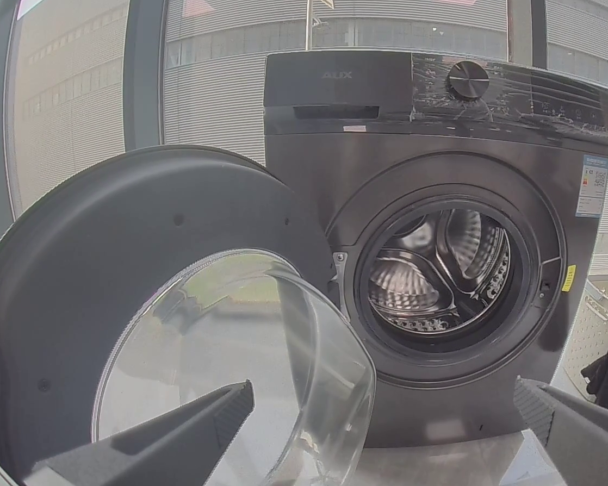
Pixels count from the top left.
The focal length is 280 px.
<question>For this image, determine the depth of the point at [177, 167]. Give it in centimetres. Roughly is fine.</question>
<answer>19 centimetres</answer>
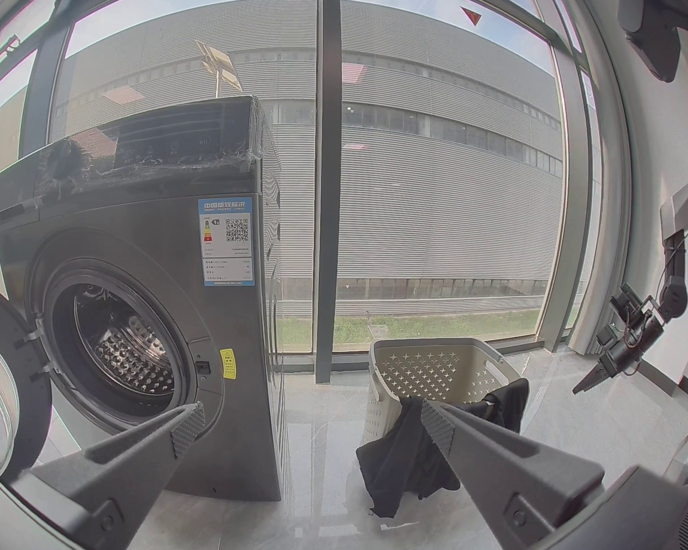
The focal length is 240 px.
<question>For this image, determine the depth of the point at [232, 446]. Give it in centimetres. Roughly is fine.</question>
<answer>35 centimetres</answer>
